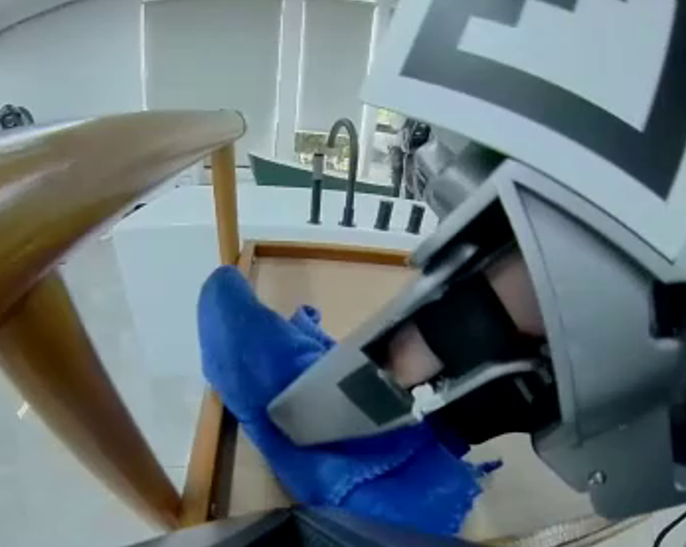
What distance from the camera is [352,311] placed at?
24.5cm

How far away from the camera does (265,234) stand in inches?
32.03

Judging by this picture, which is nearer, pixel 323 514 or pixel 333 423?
pixel 323 514

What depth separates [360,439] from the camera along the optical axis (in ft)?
0.370

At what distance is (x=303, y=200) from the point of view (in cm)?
116.5

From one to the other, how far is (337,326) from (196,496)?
0.154m

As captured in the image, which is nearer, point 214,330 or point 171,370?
point 214,330

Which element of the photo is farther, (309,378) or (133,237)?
(133,237)

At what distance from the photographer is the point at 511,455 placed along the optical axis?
0.145m

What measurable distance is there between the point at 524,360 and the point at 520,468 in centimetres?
10.5

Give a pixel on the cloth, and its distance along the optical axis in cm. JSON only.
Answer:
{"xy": [248, 344], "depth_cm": 13.2}

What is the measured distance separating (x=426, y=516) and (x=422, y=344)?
0.071 metres

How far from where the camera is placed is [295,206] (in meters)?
1.049

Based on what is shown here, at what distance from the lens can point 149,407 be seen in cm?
80.8

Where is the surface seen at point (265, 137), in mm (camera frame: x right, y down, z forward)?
(-854, -1653, 3520)

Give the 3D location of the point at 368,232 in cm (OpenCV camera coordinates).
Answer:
(7.3, -11.8, 88.2)

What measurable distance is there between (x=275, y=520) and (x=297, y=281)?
22.2 cm

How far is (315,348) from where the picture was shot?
0.136 m
